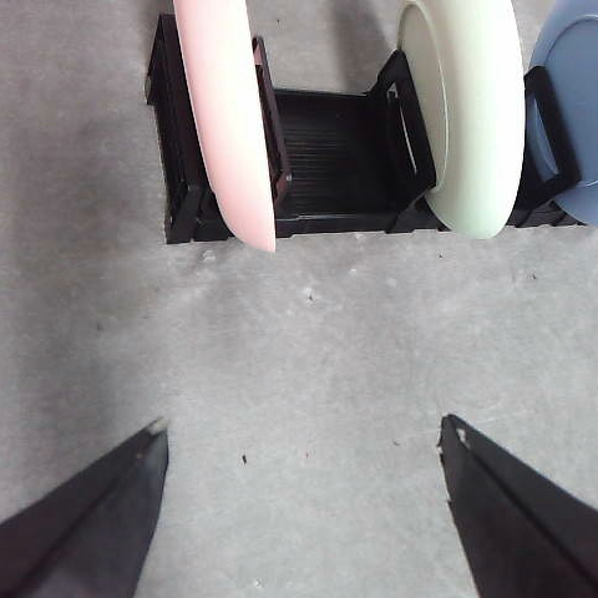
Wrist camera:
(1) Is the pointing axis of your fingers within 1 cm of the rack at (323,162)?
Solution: no
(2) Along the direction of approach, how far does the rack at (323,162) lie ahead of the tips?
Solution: 34.6 cm
